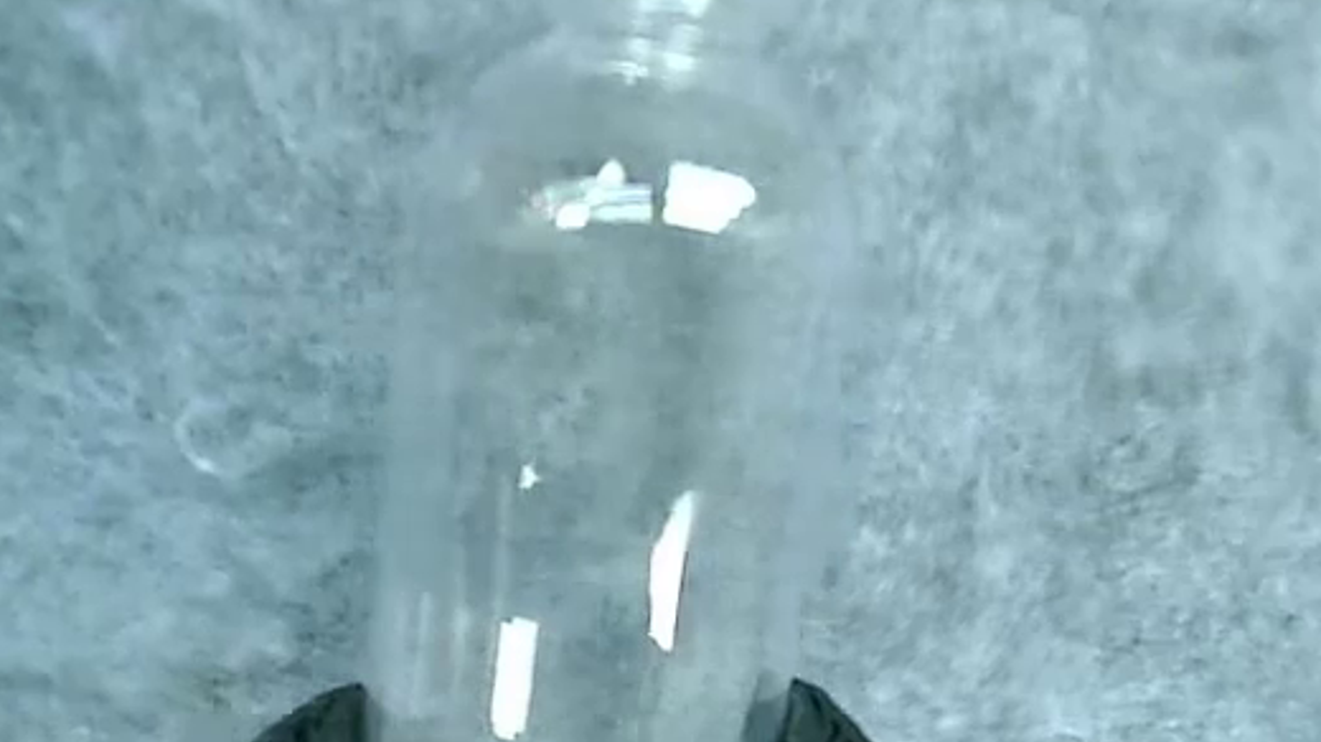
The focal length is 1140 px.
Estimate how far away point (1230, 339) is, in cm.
12.9
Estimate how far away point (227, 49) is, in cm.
11.1
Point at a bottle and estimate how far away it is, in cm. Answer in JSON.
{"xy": [616, 478], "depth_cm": 11.9}
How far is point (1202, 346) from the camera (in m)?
0.129
